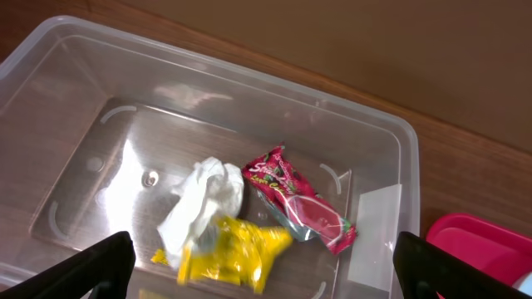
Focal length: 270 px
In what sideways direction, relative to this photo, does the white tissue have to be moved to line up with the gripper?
Right.
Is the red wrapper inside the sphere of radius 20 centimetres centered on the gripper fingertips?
Yes.
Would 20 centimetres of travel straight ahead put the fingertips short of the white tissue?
No.
